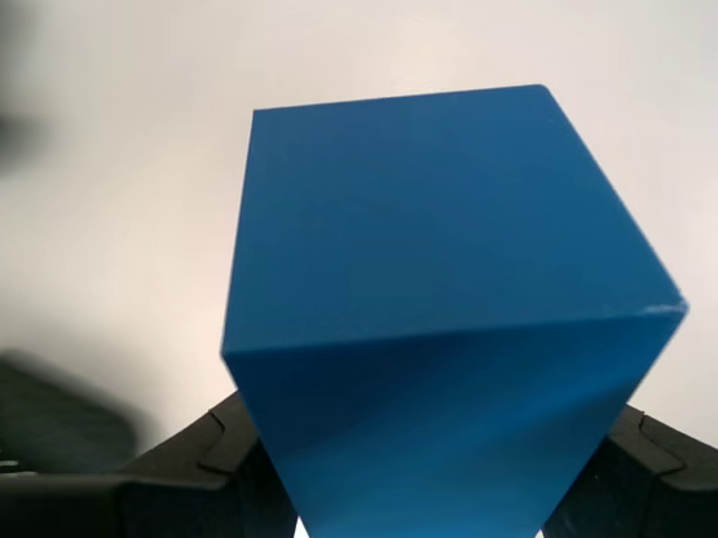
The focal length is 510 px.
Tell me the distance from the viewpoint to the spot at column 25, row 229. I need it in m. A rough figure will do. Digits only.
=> 0.44
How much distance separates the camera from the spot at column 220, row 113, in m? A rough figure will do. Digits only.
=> 0.38
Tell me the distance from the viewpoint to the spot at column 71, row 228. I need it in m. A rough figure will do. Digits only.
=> 0.43
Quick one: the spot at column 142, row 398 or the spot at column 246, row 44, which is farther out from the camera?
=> spot at column 142, row 398
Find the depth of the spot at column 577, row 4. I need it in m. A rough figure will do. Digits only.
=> 0.32
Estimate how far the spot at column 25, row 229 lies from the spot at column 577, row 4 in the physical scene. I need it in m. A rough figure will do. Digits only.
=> 0.47
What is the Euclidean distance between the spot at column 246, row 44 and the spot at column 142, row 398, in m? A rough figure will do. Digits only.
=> 0.31
